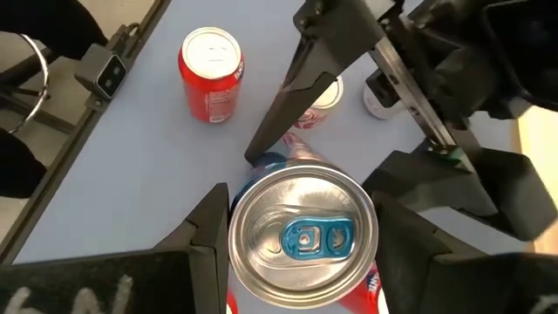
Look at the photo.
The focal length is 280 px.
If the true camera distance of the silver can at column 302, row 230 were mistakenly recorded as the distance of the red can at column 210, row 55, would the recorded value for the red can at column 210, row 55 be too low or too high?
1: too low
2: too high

1

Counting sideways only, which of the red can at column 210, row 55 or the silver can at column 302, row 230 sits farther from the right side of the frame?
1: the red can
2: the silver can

1

